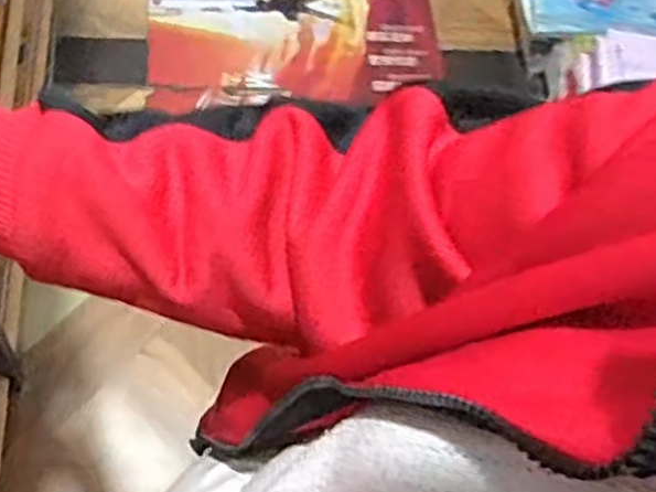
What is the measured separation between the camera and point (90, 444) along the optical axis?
130.4 centimetres

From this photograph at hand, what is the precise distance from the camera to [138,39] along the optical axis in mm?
1568

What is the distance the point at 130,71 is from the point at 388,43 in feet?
1.713

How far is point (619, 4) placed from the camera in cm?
157.9

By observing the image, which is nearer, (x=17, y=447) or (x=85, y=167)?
(x=85, y=167)

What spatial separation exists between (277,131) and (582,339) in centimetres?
15.8

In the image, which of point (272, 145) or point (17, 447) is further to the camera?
point (17, 447)

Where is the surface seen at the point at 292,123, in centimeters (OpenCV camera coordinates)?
(-1.6, -5.3, 35.5)

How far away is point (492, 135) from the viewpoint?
0.320 meters

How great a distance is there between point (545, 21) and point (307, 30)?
44.4 centimetres

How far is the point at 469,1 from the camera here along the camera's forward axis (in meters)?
1.709

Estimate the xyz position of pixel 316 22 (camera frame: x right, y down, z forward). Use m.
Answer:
(-0.025, -0.456, 1.665)

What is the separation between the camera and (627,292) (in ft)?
0.787

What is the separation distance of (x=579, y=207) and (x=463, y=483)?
8.8cm

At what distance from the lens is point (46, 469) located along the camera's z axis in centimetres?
126.6

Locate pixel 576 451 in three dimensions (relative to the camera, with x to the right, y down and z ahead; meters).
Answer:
(0.051, 0.043, 0.195)

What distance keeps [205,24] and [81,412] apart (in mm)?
794

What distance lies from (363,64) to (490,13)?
28.0cm

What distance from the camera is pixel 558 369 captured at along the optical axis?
244 millimetres

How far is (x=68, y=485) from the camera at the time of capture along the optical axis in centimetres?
127.3
